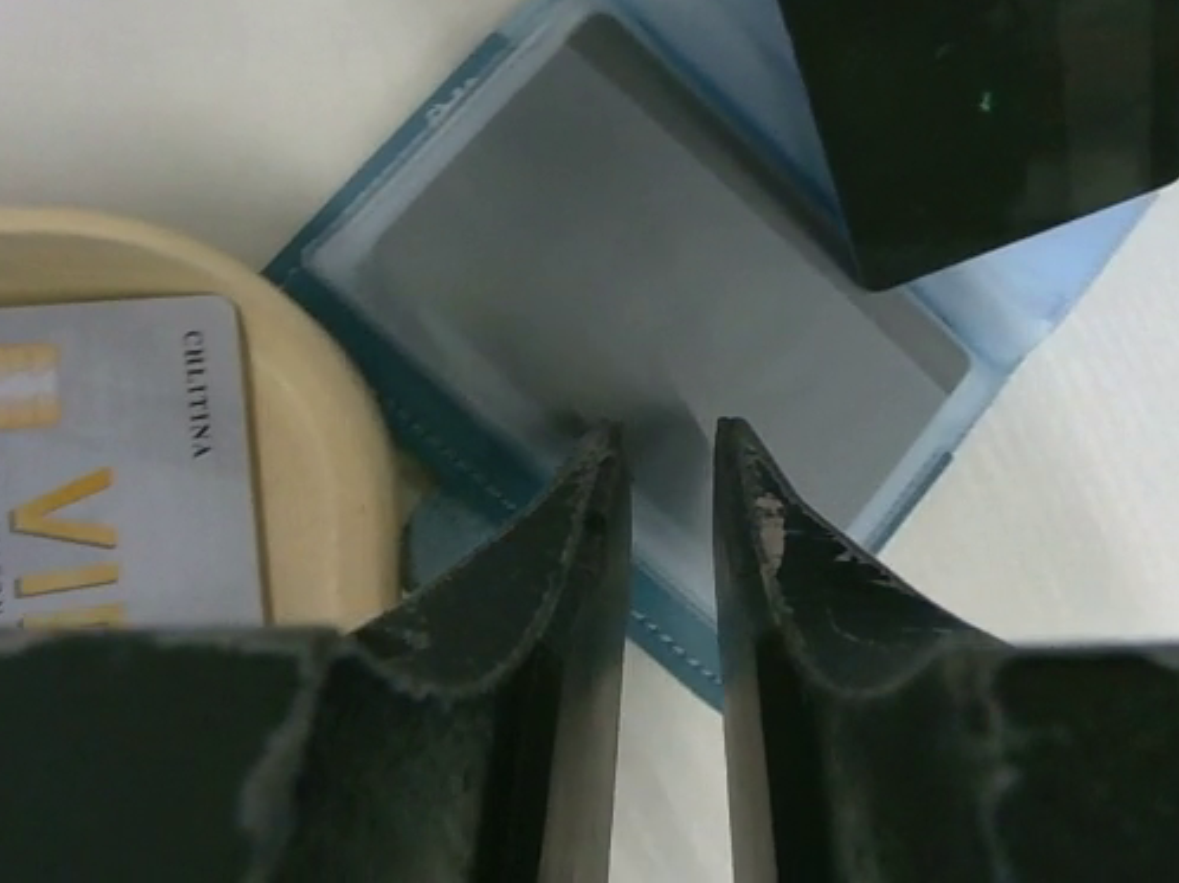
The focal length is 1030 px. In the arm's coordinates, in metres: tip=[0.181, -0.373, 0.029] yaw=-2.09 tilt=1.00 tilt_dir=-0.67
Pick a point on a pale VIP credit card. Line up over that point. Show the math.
Pale VIP credit card: pixel (8, 446)
Going straight down, the gripper lands at: (654, 445)
Error right in the picture ≈ -0.089 m
Error up in the picture ≈ 0.000 m
Picture right, in the arm's axes = (cos(yaw), sin(yaw)) = (cos(-2.09), sin(-2.09)) = (-0.496, -0.868)
Picture up, in the arm's axes = (-sin(yaw), cos(yaw)) = (0.868, -0.496)
Move = error right × picture right + error up × picture up = -0.089 × (-0.496, -0.868) + 0.000 × (0.868, -0.496) = (0.044, 0.077) m
Goal = tip + move = (0.181, -0.373) + (0.044, 0.077) = (0.225, -0.296) m
Length of the move = √(0.044² + 0.077²) = 0.089 m
Already lined up (within 0.02 m)? 0.089 ≥ 0.02, so no
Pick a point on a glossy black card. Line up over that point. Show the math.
Glossy black card: pixel (990, 36)
Going straight down, the gripper lands at: (654, 445)
Error right in the picture ≈ 0.036 m
Error up in the picture ≈ 0.053 m
Picture right, in the arm's axes = (cos(yaw), sin(yaw)) = (cos(-2.09), sin(-2.09)) = (-0.496, -0.868)
Picture up, in the arm's axes = (-sin(yaw), cos(yaw)) = (0.868, -0.496)
Move = error right × picture right + error up × picture up = 0.036 × (-0.496, -0.868) + 0.053 × (0.868, -0.496) = (0.028, -0.058) m
Goal = tip + move = (0.181, -0.373) + (0.028, -0.058) = (0.209, -0.431) m
Length of the move = √(0.028² + (-0.058)²) = 0.064 m
Already lined up (within 0.02 m)? 0.064 ≥ 0.02, so no
